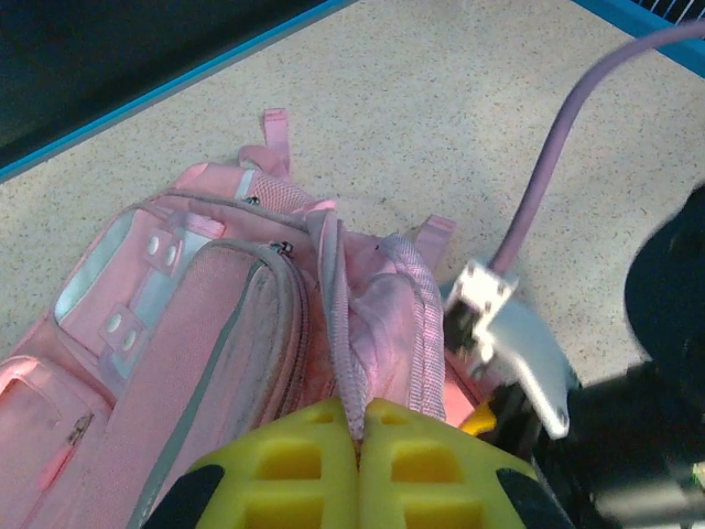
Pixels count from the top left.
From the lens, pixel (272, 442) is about 2.8 in away.
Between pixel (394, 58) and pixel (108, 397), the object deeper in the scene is pixel (394, 58).
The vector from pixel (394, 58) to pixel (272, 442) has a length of 21.4 in.
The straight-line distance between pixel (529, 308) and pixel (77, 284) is 15.0 in.
